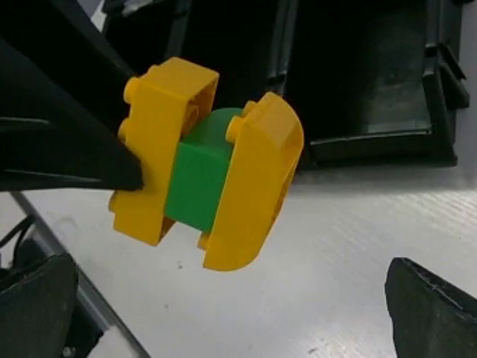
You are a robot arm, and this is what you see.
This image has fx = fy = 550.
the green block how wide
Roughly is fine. approx. 18 mm
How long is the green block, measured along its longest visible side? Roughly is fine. approx. 41 mm
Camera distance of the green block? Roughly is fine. approx. 184 mm
